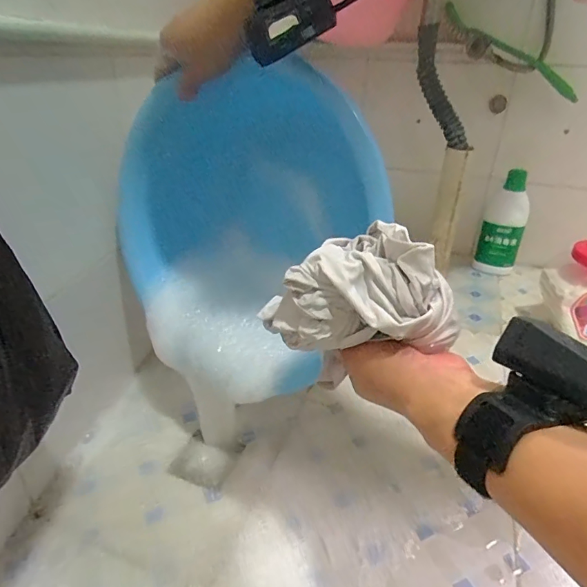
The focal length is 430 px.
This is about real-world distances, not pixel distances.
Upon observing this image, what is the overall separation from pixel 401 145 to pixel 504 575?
0.89 meters

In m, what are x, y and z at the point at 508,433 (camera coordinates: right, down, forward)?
(0.114, 0.074, 0.225)

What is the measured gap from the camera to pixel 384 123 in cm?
101.2

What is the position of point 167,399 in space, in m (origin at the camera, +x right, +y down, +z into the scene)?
(-0.193, 0.162, 0.655)

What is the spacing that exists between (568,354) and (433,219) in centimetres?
67.1

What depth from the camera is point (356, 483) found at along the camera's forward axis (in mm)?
549

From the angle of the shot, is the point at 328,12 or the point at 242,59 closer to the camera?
the point at 328,12

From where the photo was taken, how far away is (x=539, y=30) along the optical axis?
871mm

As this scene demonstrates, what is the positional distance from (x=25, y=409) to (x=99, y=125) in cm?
37.7

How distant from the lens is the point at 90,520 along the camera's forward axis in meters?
0.50

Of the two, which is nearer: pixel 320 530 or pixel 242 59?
pixel 242 59

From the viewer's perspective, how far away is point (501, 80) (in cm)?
93.4

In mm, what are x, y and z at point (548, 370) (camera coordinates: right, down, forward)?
(140, 42, 234)

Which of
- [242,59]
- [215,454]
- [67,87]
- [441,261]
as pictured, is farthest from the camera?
[441,261]

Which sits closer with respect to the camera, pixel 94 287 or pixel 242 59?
pixel 242 59

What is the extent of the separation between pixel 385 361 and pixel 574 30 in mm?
909

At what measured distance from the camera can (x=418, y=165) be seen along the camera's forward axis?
1070 millimetres

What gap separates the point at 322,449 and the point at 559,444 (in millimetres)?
423

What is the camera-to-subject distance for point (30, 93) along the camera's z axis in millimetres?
435

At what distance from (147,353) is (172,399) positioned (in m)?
0.11

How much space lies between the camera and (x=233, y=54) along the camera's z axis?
0.46 metres

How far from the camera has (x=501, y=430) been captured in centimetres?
22.7

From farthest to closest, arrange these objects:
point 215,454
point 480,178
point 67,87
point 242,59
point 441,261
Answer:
point 480,178 > point 441,261 > point 215,454 > point 67,87 > point 242,59
